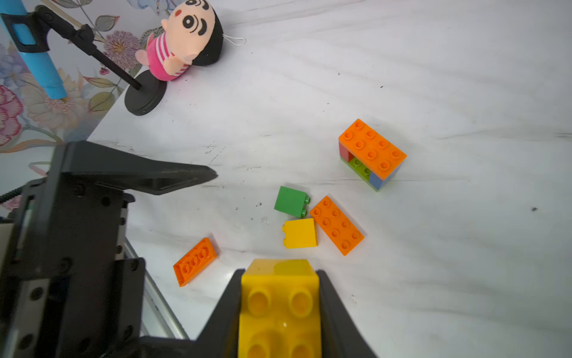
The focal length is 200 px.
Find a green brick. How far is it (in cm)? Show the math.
Pixel: (293, 199)
Opposite edges: (277, 197), (304, 205)
Apparent span = √((304 − 277)² + (205 − 197)²) = 28 px
True span ≈ 3.8 cm
Depth = focal length × true span ÷ apparent span = 200 × 3.8 ÷ 28 = 27.1 cm
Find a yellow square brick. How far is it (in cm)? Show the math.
Pixel: (298, 230)
Opposite edges: (285, 235), (315, 231)
Apparent span = √((315 − 285)² + (235 − 231)²) = 30 px
True span ≈ 3.8 cm
Depth = focal length × true span ÷ apparent span = 200 × 3.8 ÷ 30 = 25.3 cm
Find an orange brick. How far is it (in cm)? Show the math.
Pixel: (334, 223)
Opposite edges: (326, 234), (346, 216)
Apparent span = √((346 − 326)² + (234 − 216)²) = 27 px
True span ≈ 3.1 cm
Depth = focal length × true span ÷ apparent span = 200 × 3.1 ÷ 27 = 23.0 cm
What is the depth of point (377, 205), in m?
0.246
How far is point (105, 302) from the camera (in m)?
0.121
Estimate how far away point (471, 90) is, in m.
0.254
